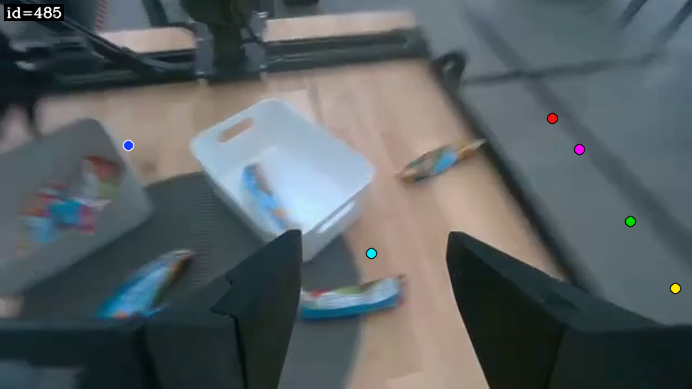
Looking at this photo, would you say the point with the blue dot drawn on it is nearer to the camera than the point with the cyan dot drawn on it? No
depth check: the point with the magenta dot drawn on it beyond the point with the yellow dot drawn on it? Yes
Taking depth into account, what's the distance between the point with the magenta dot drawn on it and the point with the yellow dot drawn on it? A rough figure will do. As the crow flies, the point with the magenta dot drawn on it to the point with the yellow dot drawn on it is 0.75 meters.
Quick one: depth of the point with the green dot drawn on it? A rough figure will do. Looking through the camera, the point with the green dot drawn on it is about 1.54 meters away.
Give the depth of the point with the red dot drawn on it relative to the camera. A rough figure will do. The distance from the camera to the point with the red dot drawn on it is 1.95 meters.
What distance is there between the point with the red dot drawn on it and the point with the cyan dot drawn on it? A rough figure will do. The point with the cyan dot drawn on it lies at a distance from the point with the red dot drawn on it of about 1.96 meters.
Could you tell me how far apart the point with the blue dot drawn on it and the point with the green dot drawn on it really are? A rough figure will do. The straight-line distance between the point with the blue dot drawn on it and the point with the green dot drawn on it is 1.90 meters.
